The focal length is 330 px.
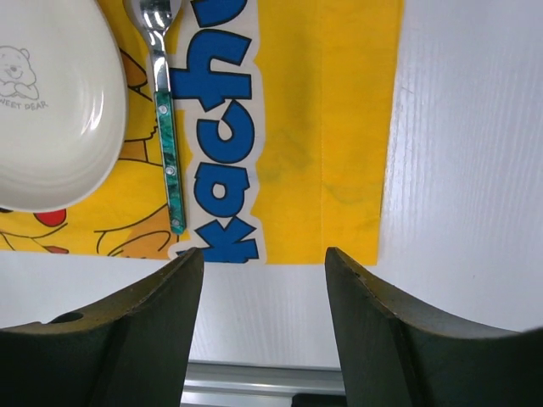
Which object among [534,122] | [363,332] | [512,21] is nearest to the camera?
[363,332]

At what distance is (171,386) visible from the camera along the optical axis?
10.1 cm

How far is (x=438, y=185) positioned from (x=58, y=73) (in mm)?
289

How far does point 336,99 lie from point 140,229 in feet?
0.639

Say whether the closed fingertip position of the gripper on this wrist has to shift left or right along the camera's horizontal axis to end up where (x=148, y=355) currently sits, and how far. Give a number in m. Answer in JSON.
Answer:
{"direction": "left", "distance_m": 0.027}

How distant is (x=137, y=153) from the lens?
0.854ft

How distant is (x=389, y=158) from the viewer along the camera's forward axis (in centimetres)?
23.8

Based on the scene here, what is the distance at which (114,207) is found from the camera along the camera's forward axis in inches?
11.17

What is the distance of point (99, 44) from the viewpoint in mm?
225

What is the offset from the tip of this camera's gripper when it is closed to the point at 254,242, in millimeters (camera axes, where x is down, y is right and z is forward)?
(11, -11, 133)

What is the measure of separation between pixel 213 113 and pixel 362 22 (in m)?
0.115

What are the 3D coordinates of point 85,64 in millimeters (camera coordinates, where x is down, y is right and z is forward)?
(-101, -133, 234)

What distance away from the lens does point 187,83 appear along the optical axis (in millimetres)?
234

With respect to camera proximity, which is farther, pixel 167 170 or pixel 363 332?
pixel 167 170

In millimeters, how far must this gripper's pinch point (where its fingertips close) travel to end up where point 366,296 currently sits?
66

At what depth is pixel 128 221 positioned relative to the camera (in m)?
0.288

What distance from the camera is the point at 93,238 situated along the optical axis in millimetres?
299

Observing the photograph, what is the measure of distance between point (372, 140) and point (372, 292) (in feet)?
0.536

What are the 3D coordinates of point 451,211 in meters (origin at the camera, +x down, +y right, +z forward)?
(0.004, 0.136, 0.248)

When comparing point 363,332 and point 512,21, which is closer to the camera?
point 363,332

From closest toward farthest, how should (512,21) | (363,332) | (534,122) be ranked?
(363,332)
(512,21)
(534,122)

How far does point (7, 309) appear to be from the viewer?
358 mm

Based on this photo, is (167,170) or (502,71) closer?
(502,71)

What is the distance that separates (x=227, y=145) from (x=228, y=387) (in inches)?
10.60

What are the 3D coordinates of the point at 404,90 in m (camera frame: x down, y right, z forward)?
(-0.077, 0.088, 0.219)

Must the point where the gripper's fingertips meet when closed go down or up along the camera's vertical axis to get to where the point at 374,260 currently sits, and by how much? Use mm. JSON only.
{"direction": "down", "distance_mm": 25}

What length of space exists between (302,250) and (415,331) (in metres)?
0.217
